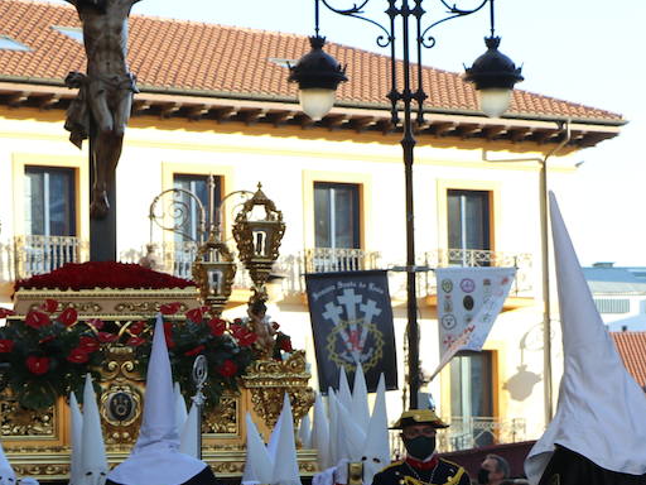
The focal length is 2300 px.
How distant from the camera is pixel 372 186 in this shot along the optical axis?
52.4 metres

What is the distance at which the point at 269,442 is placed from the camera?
16896 mm

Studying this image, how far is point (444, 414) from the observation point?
51408 mm

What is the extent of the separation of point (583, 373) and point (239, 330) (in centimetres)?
839

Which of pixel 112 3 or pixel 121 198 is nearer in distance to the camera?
pixel 112 3

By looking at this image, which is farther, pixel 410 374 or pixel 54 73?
pixel 54 73

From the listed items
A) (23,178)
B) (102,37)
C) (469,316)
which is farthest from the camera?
(23,178)

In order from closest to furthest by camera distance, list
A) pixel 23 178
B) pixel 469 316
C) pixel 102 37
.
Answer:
pixel 102 37 < pixel 469 316 < pixel 23 178

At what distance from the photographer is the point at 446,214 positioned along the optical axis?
2096 inches

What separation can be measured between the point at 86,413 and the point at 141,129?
1392 inches

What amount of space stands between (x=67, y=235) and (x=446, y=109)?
9056 millimetres

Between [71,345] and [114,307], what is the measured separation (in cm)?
67

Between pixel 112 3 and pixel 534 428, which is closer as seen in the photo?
pixel 112 3

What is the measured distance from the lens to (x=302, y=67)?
72.8ft

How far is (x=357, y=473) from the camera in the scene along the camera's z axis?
15239 mm

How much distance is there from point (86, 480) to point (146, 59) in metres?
38.8

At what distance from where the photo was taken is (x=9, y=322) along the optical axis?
17.5 meters

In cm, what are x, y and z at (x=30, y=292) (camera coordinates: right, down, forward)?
(-225, 39, 1806)

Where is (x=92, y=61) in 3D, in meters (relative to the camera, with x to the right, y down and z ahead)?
(-1.95, -1.53, 19.88)

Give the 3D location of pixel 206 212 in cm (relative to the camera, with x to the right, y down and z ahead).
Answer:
(-253, -64, 5072)

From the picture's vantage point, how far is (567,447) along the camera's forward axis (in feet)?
30.3

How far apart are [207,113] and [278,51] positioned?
6801 mm

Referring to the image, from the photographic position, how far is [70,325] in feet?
56.5
